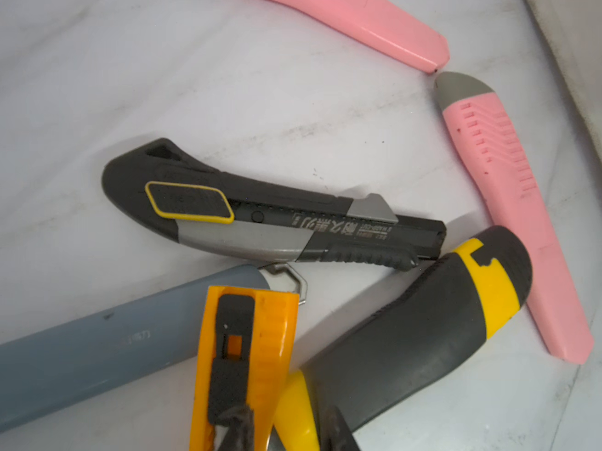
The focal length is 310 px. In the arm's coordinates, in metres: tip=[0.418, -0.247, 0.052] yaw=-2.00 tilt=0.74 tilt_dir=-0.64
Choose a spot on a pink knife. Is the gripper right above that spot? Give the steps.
Pink knife: at (476, 118)
Where the gripper would land: (283, 415)
Gap right in the picture ≈ 0.107 m
Gap up in the picture ≈ 0.131 m
Picture right, in the arm's axes = (cos(yaw), sin(yaw)) = (cos(-2.00), sin(-2.00)) = (-0.416, -0.909)
Picture up, in the arm's axes = (-sin(yaw), cos(yaw)) = (0.909, -0.416)
Move = gap right × picture right + gap up × picture up = 0.107 × (-0.416, -0.909) + 0.131 × (0.909, -0.416) = (0.075, -0.152) m
Goal = tip + move = (0.418, -0.247) + (0.075, -0.152) = (0.493, -0.399) m
Distance to move = √(0.075² + (-0.152)²) = 0.169 m
Lined up (within 0.02 m)? 0.169 ≥ 0.02, so no
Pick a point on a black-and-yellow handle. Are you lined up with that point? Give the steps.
Black-and-yellow handle: at (418, 339)
Where the gripper would land: (283, 415)
Gap right in the picture ≈ 0.059 m
Gap up in the picture ≈ 0.025 m
Picture right, in the arm's axes = (cos(yaw), sin(yaw)) = (cos(-2.00), sin(-2.00)) = (-0.416, -0.909)
Picture up, in the arm's axes = (-sin(yaw), cos(yaw)) = (0.909, -0.416)
Move = gap right × picture right + gap up × picture up = 0.059 × (-0.416, -0.909) + 0.025 × (0.909, -0.416) = (-0.002, -0.064) m
Goal = tip + move = (0.418, -0.247) + (-0.002, -0.064) = (0.416, -0.311) m
Distance to move = √((-0.002)² + (-0.064)²) = 0.064 m
Lined up (within 0.02 m)? 0.064 ≥ 0.02, so no
